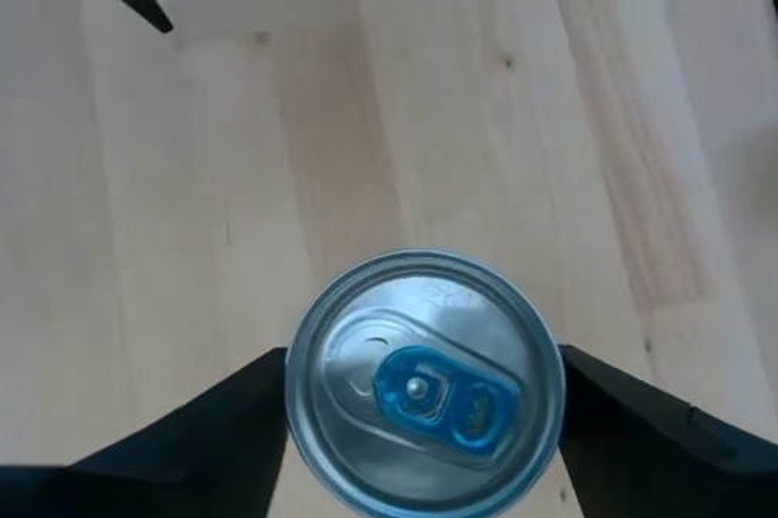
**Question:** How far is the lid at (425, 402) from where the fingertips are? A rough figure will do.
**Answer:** 2 cm

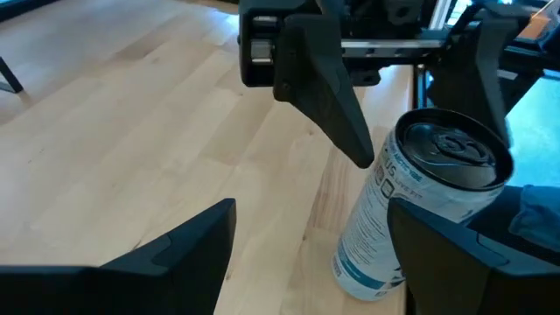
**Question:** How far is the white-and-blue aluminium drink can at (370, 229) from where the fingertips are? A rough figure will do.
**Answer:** 8 cm

